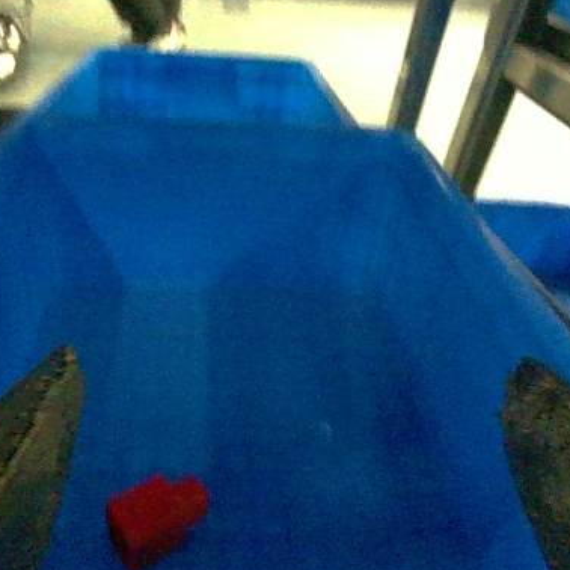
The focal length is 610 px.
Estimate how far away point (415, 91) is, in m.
0.910
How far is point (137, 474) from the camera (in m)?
0.405
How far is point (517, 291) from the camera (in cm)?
32.9
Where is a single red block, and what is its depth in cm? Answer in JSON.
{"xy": [156, 517], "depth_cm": 33.4}
